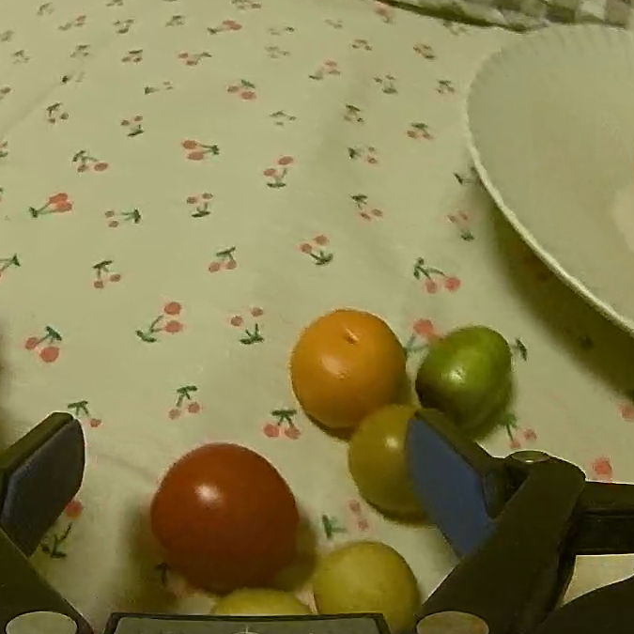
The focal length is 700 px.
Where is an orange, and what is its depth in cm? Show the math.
Pixel: (344, 359)
Edge pixels: (296, 397), (396, 336)
Span in the image = sqrt((396 - 296)**2 + (397 - 336)**2) = 117 px
Real span ~ 3.4 cm
Depth = focal length * real span / span in the image = 700 * 3.4 / 117 = 20.3 cm
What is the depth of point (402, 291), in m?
0.24
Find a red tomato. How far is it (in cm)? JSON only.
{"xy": [224, 516], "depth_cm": 15.6}
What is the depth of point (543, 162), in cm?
25.6
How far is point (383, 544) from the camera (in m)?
0.16
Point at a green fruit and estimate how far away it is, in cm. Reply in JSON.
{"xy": [464, 379], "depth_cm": 19.2}
